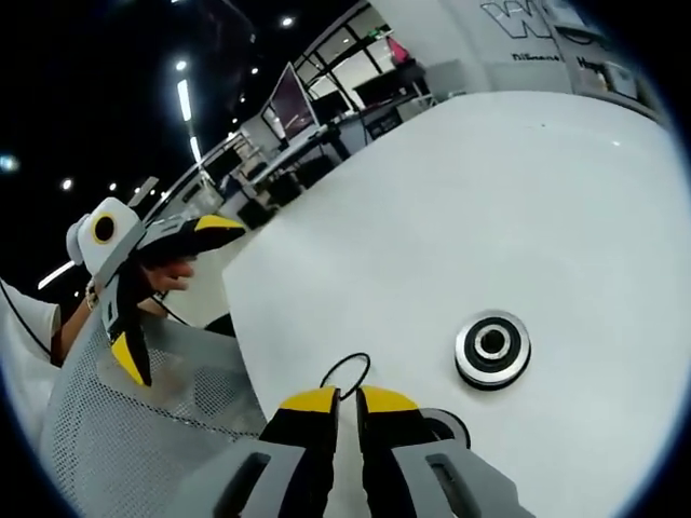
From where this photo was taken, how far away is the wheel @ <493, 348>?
approx. 9.5 cm
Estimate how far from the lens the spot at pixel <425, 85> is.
approx. 162.2 cm
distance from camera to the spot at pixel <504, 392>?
approx. 8.9 cm
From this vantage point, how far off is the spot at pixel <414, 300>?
approx. 16.5 cm
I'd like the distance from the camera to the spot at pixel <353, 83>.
approx. 280.3 cm
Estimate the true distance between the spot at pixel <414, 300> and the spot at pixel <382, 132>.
approx. 216.4 cm
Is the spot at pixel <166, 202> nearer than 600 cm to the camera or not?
yes
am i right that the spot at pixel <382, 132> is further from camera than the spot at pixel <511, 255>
yes
